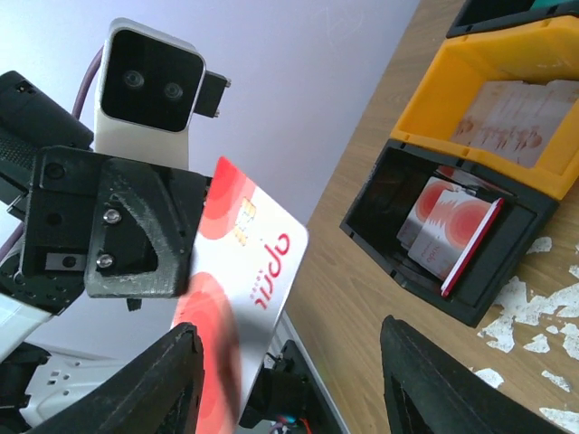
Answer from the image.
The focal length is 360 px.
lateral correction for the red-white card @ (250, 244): left
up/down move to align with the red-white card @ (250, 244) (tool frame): 2.5cm up
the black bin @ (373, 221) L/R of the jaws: right
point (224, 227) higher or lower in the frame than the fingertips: higher
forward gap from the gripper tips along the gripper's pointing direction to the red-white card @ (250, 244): 0.8cm
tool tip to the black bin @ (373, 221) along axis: 31.6cm
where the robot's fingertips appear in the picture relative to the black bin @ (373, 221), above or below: below
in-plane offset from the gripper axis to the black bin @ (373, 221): 10.0cm right, 12.4cm down
